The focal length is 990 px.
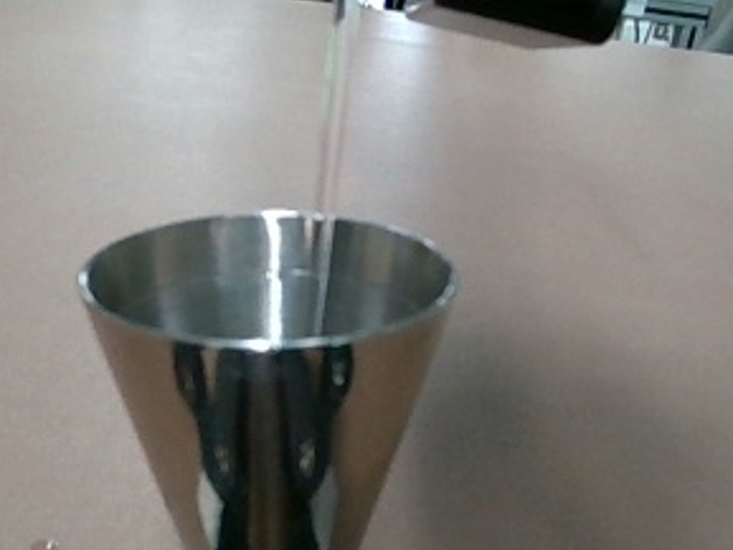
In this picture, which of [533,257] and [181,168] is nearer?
[533,257]

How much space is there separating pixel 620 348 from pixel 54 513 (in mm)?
255

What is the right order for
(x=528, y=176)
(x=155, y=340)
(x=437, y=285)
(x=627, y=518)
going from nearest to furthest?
1. (x=155, y=340)
2. (x=437, y=285)
3. (x=627, y=518)
4. (x=528, y=176)

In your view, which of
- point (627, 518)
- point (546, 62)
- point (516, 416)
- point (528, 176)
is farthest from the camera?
point (546, 62)

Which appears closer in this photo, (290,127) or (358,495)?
(358,495)

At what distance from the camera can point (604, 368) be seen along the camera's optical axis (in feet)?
1.37

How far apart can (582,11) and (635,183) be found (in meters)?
0.48

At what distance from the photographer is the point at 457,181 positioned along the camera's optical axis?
61.5 centimetres

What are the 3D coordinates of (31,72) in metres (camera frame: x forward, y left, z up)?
(0.708, 0.243, 0.147)

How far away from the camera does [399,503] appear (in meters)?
0.32

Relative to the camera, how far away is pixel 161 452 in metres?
0.12

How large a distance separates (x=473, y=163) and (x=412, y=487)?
1.188 feet

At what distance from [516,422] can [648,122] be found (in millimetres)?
510

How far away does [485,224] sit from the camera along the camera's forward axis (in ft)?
1.81

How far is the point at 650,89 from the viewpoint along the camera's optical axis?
92.5 cm

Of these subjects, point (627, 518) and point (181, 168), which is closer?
point (627, 518)

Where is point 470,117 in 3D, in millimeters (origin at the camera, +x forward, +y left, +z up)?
(757, -79, 120)

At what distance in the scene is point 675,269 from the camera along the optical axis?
530 millimetres

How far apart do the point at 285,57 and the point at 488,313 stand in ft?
1.54

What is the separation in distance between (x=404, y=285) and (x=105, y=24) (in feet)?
2.69

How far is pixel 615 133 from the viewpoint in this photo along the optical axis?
775 mm

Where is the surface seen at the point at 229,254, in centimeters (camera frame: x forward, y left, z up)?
(14.4, 2.0, 0.3)

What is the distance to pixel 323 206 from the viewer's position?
528 mm
